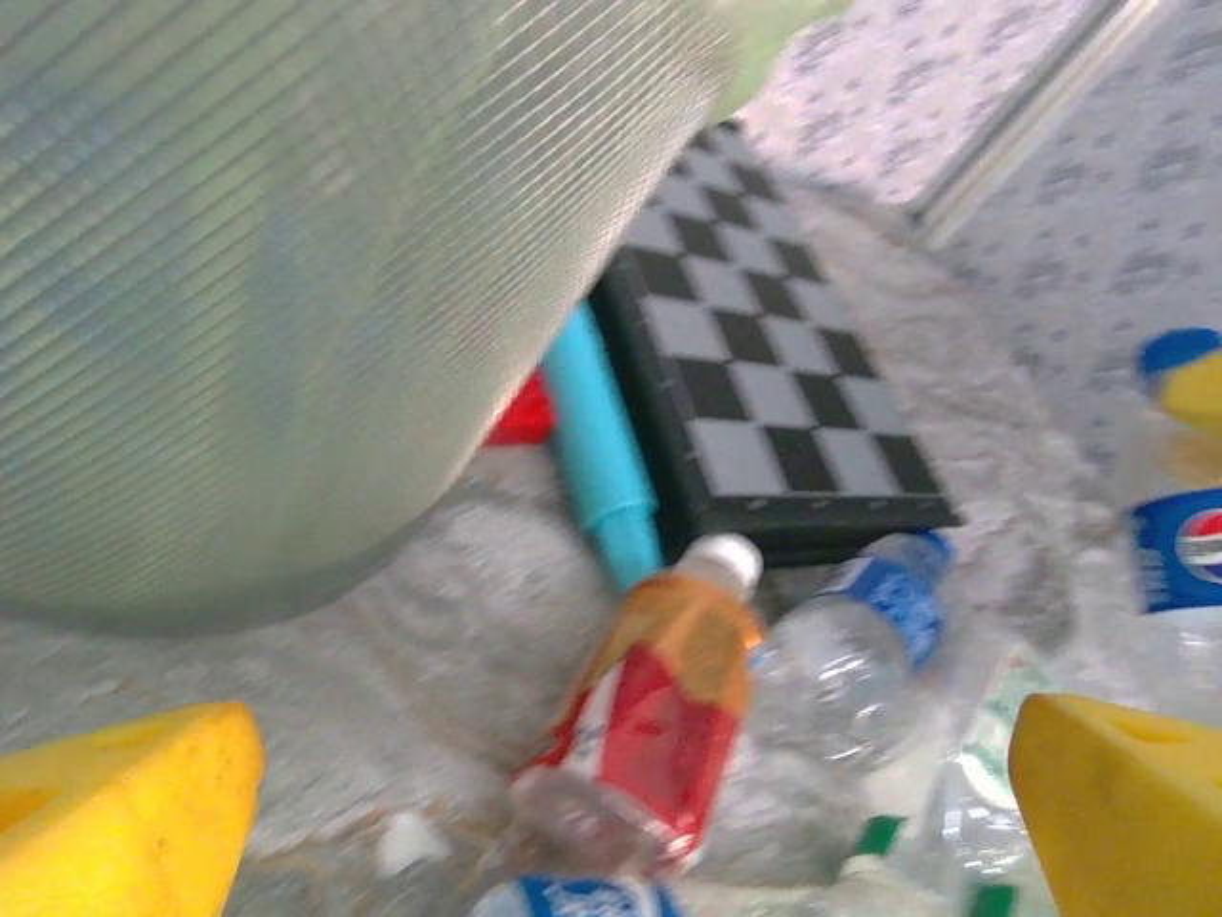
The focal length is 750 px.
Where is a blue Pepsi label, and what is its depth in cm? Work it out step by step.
Location: (1177, 530)
Edges: (1176, 495), (1176, 610)
Size in pixels = 610 - 495 = 115 px
Physical size ≈ 4.1 cm
Distance from the camera = focal length · physical size / size in pixels = 750 · 4.1 / 115 = 26.7 cm
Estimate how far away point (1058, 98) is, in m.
0.678
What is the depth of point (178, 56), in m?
0.085
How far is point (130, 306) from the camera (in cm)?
11.5
